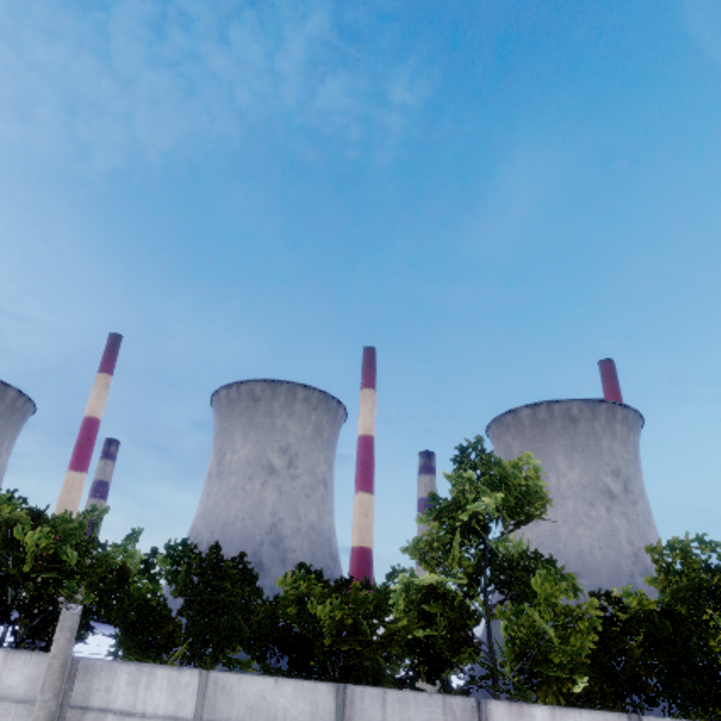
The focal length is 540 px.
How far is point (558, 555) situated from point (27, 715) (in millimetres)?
79382

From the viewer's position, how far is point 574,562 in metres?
77.4

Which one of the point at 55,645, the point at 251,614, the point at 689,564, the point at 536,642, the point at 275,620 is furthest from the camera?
the point at 689,564

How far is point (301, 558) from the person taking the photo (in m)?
74.8

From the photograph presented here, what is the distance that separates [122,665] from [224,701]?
7.72ft

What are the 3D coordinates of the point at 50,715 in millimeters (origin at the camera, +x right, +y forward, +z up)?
(-6002, 9480, -6921)

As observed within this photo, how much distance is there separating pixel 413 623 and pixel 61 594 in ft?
38.5

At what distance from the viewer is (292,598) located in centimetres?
1371

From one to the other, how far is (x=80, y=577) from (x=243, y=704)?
10648 mm

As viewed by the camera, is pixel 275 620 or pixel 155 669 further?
pixel 275 620

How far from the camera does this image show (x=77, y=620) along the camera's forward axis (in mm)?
10407

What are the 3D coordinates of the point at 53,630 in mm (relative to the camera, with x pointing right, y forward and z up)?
(-9986, 16089, -8886)

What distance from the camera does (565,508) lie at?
82.5 metres

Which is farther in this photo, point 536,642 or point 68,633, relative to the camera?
point 536,642

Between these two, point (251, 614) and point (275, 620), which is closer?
point (275, 620)

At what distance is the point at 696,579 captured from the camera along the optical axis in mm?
17911

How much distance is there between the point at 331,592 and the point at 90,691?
20.4 ft

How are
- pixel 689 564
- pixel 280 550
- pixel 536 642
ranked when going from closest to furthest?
pixel 536 642 → pixel 689 564 → pixel 280 550

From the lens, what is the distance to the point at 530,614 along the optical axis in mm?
12945

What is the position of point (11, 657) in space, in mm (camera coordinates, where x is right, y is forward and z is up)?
(-7710, 10790, -6631)

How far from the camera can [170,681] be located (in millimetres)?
10780

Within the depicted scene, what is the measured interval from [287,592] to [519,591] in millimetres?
6066

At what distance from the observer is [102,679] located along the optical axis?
1070 centimetres
